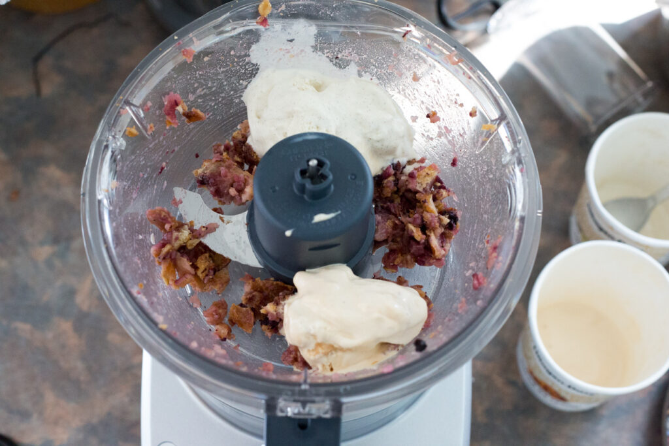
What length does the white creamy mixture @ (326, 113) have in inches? In real life, the white creamy mixture @ (326, 113) is about 4 inches long.
